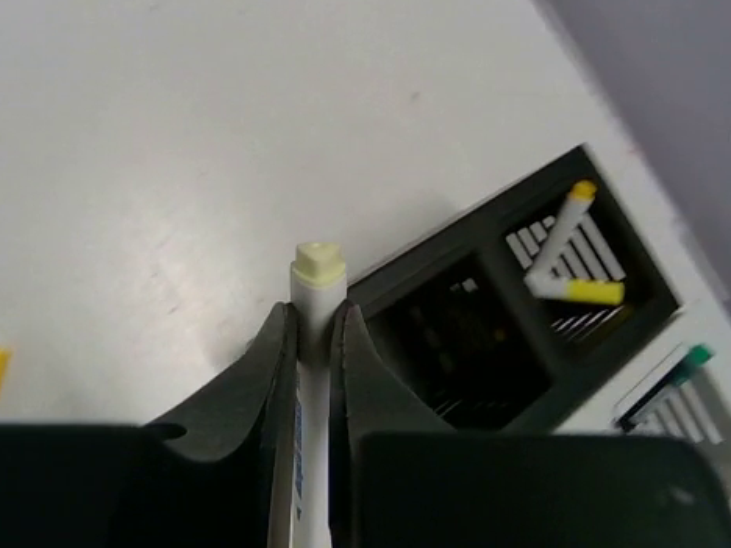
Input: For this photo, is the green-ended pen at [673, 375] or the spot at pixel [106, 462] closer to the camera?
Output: spot at pixel [106, 462]
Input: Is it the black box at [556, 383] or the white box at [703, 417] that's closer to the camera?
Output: black box
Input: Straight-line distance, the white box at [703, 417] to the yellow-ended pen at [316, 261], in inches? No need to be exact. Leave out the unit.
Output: 12
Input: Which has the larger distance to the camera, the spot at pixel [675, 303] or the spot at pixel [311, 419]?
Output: spot at pixel [675, 303]
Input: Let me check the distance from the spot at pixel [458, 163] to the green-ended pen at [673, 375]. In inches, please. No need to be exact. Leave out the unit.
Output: 8
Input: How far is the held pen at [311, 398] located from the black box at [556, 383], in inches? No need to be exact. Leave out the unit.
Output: 7
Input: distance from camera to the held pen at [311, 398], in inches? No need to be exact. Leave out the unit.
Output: 6
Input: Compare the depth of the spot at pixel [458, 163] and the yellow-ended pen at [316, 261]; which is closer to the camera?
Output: yellow-ended pen at [316, 261]
